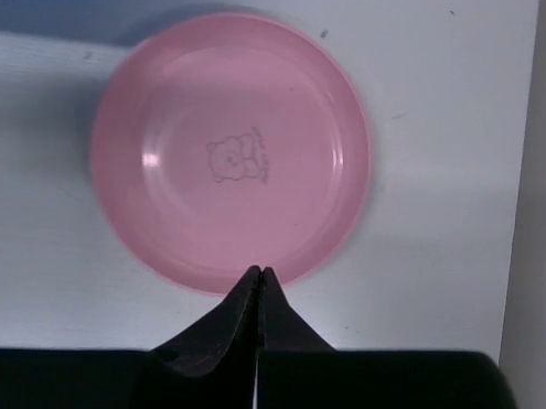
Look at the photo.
Query: How far back from the lens is point column 385, row 21? Measure in cm. Digits only.
Result: 33.9
Query: How far back from the lens is point column 472, row 184? Measure in cm. Digits only.
Result: 35.5
Query: How far back from the lens is point column 166, row 96? Measure in cm. Digits only.
Result: 32.1
